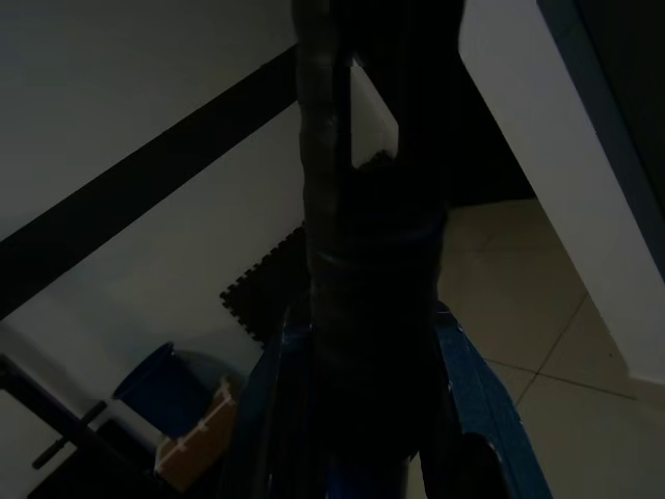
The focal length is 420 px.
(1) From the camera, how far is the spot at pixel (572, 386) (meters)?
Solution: approximately 0.964 m
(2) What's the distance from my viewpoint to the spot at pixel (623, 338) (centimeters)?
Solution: approximately 90.2 cm
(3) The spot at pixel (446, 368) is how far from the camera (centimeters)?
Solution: approximately 6.8 cm
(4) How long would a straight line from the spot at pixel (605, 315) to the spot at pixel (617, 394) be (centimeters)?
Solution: approximately 17.2 cm
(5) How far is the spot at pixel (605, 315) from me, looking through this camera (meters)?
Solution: approximately 0.913 m
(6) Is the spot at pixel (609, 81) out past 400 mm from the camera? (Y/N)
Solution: Y
